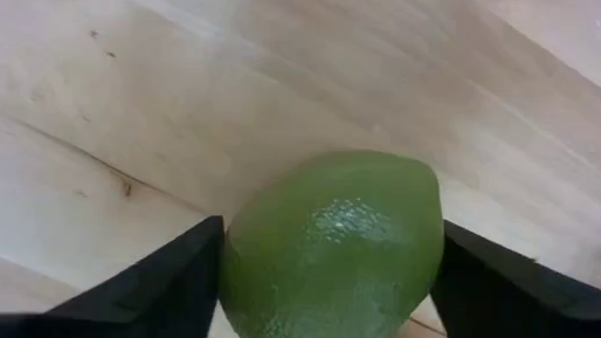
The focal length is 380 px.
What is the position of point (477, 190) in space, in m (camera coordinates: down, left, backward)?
(0.007, -0.055, -0.119)

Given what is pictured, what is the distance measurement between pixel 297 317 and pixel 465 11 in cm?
8.8

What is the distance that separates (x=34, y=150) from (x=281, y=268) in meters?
0.08

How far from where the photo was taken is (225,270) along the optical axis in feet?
0.28

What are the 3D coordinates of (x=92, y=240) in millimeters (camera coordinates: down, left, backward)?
(22, 65, -117)

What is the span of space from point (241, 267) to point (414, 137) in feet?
0.21

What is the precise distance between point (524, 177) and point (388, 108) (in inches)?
1.96

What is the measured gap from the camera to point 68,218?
11.4cm

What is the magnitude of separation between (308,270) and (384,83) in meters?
0.06

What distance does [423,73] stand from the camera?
0.11m

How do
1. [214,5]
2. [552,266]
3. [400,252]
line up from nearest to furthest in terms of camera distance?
[400,252] → [214,5] → [552,266]

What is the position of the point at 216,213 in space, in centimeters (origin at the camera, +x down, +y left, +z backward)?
(1.4, 2.6, -11.7)

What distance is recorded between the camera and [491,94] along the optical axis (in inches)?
4.30

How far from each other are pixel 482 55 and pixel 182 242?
93 millimetres

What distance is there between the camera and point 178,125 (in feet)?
0.35

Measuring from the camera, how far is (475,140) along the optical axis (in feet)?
0.37

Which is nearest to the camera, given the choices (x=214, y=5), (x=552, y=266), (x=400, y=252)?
(x=400, y=252)

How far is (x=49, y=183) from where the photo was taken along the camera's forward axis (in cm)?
11.0

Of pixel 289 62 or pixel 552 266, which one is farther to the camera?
pixel 552 266

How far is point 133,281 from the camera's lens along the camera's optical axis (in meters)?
0.07

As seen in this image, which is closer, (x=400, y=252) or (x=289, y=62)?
(x=400, y=252)

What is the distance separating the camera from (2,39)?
9.7 centimetres

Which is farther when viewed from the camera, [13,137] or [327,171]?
[13,137]
